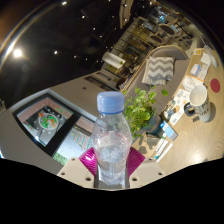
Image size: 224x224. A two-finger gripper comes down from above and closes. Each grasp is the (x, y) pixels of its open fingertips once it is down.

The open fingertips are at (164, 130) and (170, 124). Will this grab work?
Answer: No

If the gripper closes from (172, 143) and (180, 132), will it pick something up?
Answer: No

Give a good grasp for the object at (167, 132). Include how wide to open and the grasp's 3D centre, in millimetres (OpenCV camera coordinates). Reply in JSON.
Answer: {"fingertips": [[165, 137], [174, 125]], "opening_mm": 73, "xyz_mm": [289, 100, 360]}

